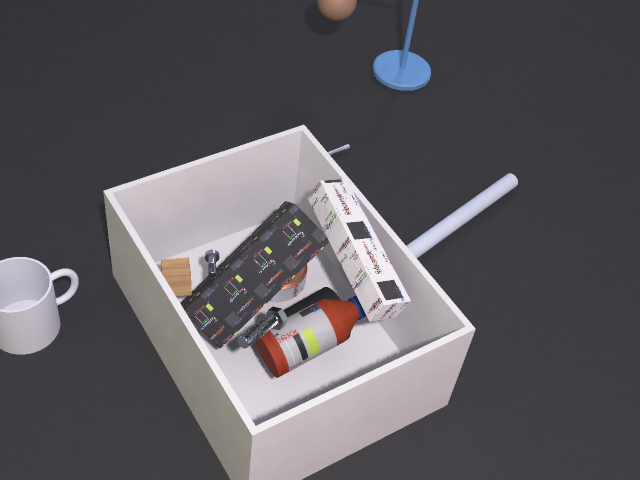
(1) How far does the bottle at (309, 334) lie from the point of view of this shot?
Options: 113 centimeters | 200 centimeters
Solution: 113 centimeters
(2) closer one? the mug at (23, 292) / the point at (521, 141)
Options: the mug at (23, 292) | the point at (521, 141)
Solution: the mug at (23, 292)
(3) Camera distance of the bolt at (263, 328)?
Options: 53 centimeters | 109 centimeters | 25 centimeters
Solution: 109 centimeters
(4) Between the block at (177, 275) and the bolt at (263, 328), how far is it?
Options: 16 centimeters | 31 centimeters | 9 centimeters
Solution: 16 centimeters
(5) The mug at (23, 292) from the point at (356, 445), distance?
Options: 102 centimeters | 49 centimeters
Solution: 49 centimeters
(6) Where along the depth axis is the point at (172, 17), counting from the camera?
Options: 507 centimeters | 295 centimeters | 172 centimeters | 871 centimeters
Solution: 172 centimeters
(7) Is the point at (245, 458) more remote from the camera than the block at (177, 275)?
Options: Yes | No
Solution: No
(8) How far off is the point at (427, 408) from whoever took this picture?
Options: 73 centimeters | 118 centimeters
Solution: 118 centimeters
